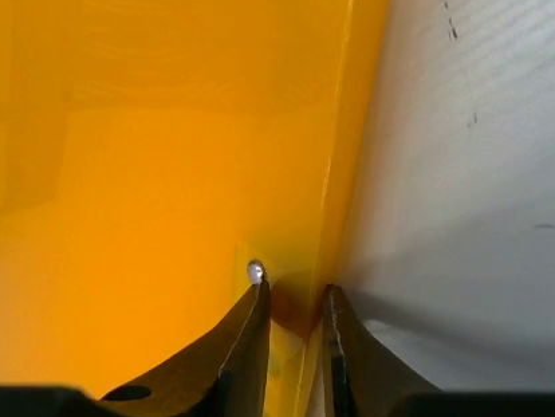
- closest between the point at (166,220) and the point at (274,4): the point at (274,4)
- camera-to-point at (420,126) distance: 11.8 centimeters
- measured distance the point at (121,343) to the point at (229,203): 10.4 centimeters
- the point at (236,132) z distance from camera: 14.9 centimeters
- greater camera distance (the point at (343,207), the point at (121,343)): the point at (121,343)
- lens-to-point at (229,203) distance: 15.8 centimeters
